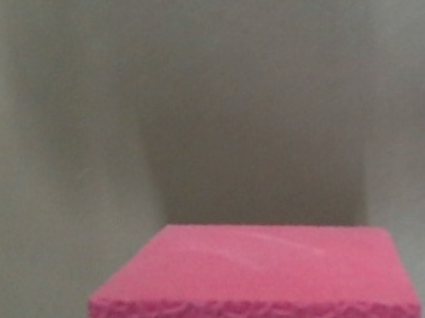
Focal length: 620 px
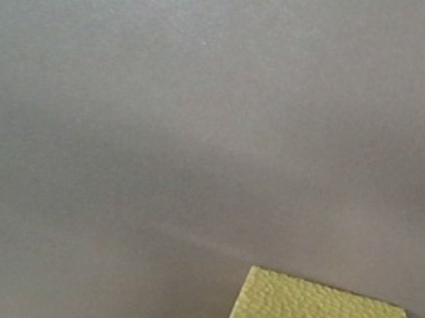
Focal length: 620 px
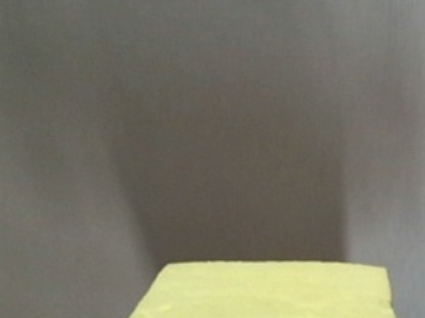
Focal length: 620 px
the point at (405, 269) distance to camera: 20 centimeters.
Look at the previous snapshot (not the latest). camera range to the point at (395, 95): 21 centimeters.
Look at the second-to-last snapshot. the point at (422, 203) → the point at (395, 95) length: 4 centimeters.
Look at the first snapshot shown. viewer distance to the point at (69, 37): 21 centimeters.
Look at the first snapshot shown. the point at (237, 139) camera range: 20 centimeters.
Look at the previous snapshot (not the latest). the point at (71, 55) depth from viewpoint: 24 centimeters.
